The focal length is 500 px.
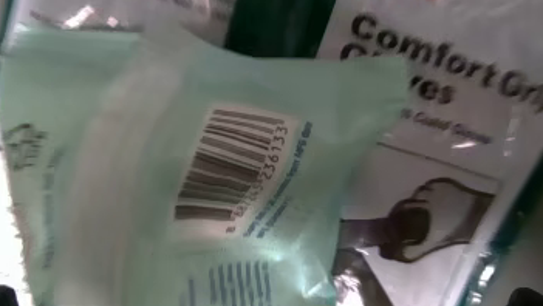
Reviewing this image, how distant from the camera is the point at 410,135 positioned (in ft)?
0.380

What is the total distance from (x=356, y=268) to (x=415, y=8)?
61mm

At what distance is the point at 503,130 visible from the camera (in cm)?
11.6

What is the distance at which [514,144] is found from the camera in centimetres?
11.6

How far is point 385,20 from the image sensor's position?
110 millimetres

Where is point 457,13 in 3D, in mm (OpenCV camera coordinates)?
(40, -31, 110)

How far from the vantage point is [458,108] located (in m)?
0.114

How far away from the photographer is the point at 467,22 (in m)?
0.110

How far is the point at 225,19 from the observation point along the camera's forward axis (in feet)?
0.366

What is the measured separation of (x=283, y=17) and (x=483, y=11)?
1.72 inches

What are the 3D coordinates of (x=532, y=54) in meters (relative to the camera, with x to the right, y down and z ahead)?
(0.058, -0.022, 0.113)

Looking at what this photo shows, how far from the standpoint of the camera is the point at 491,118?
115 millimetres

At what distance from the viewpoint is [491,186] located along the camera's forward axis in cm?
11.8

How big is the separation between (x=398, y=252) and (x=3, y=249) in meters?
0.102

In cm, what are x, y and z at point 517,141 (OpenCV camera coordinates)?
(5.6, -0.3, 11.6)
